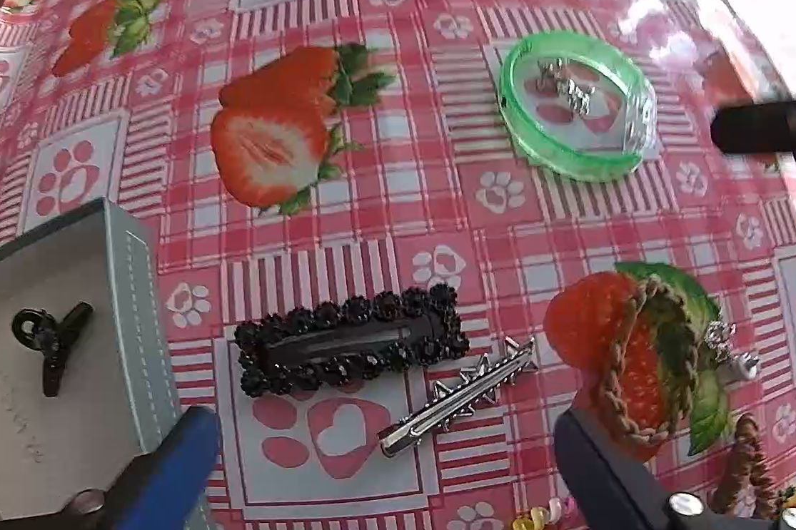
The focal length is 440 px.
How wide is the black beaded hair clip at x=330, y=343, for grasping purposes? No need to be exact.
About 26 millimetres across.

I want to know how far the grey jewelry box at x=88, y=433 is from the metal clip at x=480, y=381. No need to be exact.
Around 158 millimetres, point to point.

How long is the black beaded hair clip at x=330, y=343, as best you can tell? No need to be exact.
close to 79 millimetres

